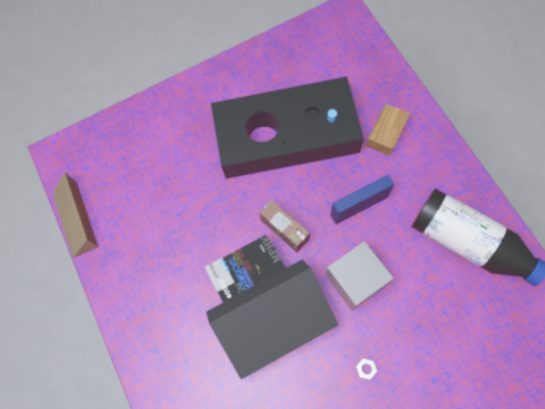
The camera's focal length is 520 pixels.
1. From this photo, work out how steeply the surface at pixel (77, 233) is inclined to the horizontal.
47 degrees
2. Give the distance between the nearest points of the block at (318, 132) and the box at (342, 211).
5.5 centimetres
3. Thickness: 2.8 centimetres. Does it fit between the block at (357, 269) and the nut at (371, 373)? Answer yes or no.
yes
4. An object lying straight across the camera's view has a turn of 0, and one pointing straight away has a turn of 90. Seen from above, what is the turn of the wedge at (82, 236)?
66 degrees
